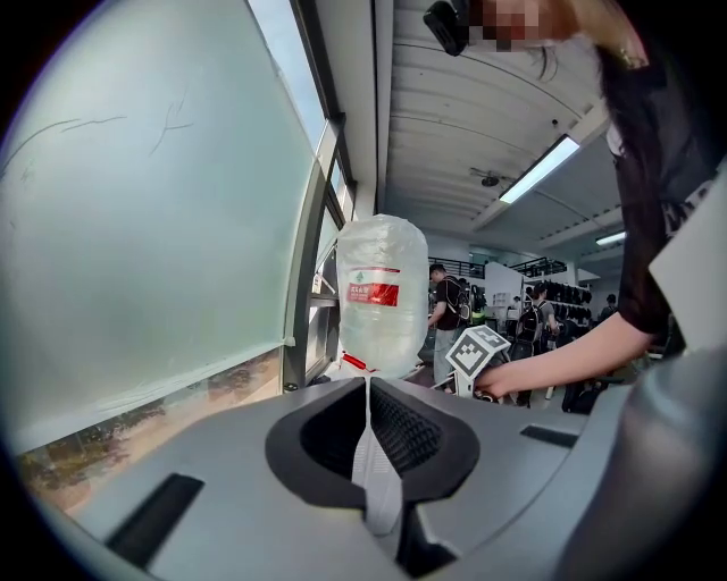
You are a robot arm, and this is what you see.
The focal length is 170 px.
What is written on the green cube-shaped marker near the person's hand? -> The cube-shaped marker is not green; it is white with black square patterns.
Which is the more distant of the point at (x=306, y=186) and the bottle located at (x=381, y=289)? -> point at (x=306, y=186)
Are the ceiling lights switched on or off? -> The ceiling lights are switched on.
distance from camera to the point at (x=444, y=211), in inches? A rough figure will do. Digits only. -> 113
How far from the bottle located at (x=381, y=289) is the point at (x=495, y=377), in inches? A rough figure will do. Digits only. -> 13
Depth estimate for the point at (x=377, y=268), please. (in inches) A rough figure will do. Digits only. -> 18
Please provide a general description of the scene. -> The view shows an indoor workspace with windows along the left side and lit ceiling lamps overhead. A large clear container stands in front of the gripper, while a person on the right reaches in beside a device bearing a black-and-white marker. Several other people and shelves or racks of equipment are visible in the background.
